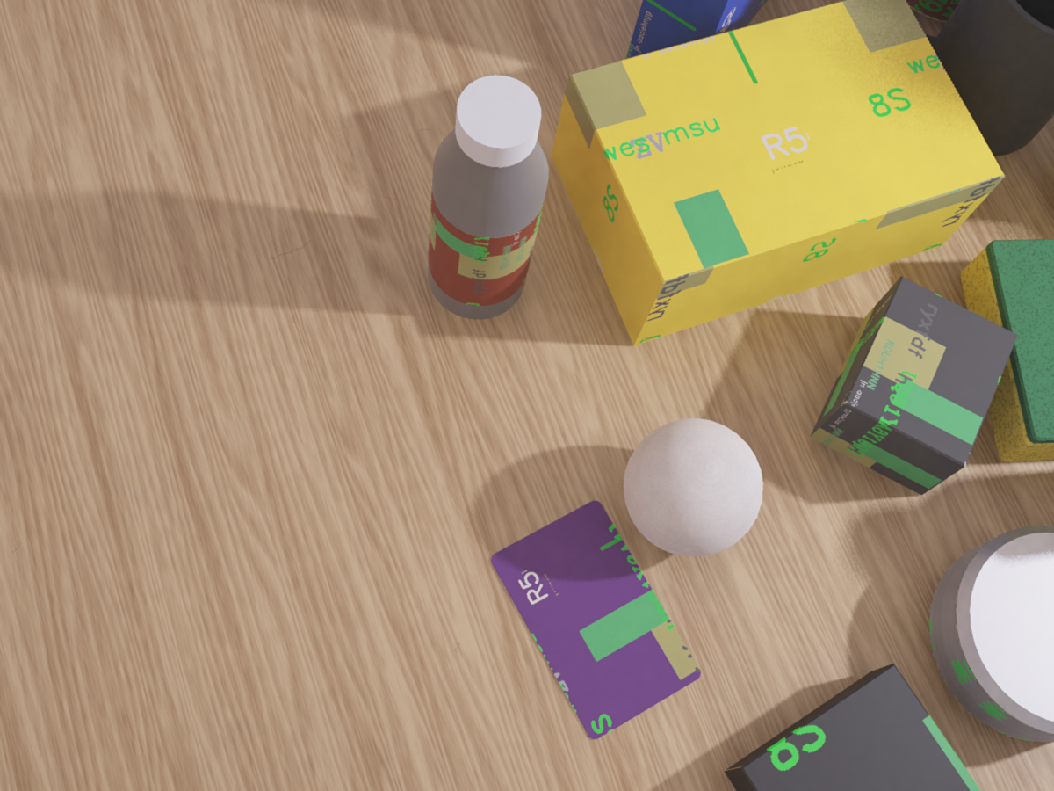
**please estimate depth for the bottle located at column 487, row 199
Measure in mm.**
I'd say 452 millimetres.

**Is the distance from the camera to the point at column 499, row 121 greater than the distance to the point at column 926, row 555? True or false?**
False

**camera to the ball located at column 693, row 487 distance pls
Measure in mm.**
Maybe 471 millimetres.

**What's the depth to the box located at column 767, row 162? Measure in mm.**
Close to 511 millimetres.

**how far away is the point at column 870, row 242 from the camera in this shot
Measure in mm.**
It's roughly 537 millimetres from the lens.

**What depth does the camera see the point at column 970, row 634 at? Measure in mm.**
Roughly 483 millimetres from the viewpoint.

